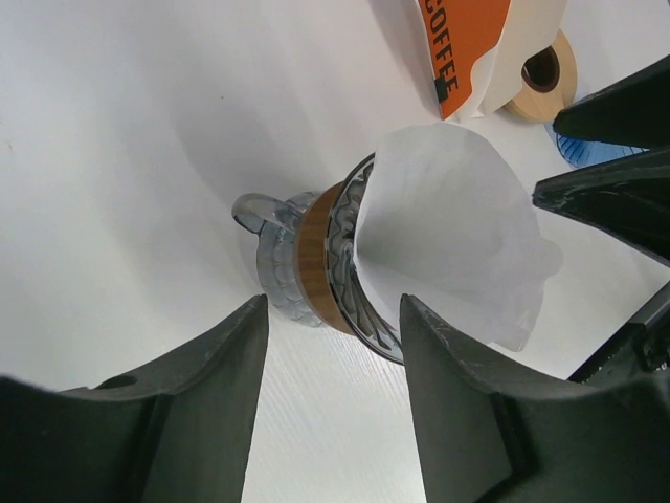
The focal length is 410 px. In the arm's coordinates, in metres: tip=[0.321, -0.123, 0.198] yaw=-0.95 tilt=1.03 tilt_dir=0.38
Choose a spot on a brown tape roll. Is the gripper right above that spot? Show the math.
Brown tape roll: pixel (548, 91)
Going straight down, the gripper lands at: (248, 299)
Error right in the image: about 0.309 m
Error up in the image: about 0.218 m
Image right, in the arm's axes = (cos(yaw), sin(yaw)) = (cos(-0.95), sin(-0.95)) = (0.582, -0.813)
Image up, in the arm's axes = (-sin(yaw), cos(yaw)) = (0.813, 0.582)
Move = error right * image right + error up * image up = 0.309 * (0.582, -0.813) + 0.218 * (0.813, 0.582) = (0.357, -0.124) m
Goal = tip + move = (0.321, -0.123) + (0.357, -0.124) = (0.678, -0.247) m
Length of the move = sqrt(0.357^2 + (-0.124)^2) = 0.378 m
Lined up (within 0.02 m)? 0.378 >= 0.02, so no
